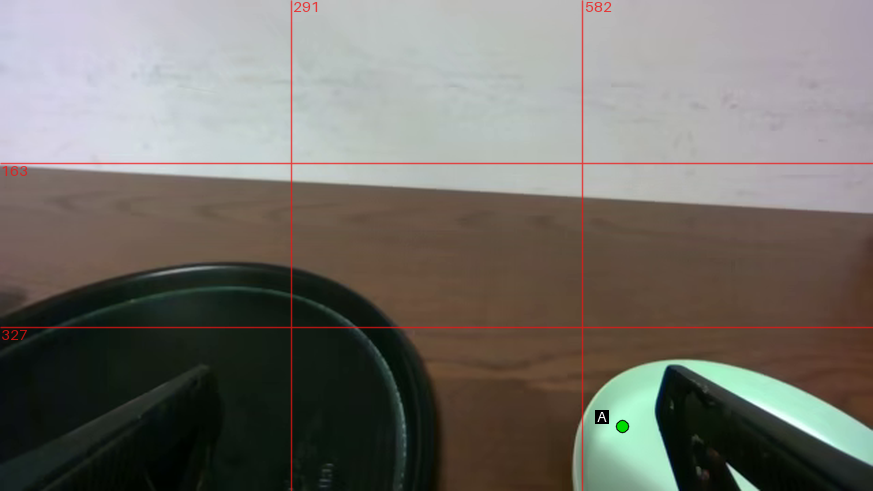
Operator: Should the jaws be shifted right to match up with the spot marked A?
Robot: yes
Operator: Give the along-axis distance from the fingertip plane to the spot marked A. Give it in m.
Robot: 0.129
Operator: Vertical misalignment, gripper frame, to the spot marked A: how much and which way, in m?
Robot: down by 0.143
